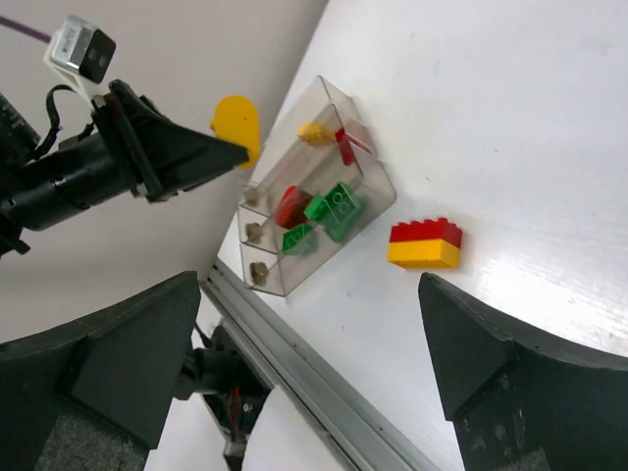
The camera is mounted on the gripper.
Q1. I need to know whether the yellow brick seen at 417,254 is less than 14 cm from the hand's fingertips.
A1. no

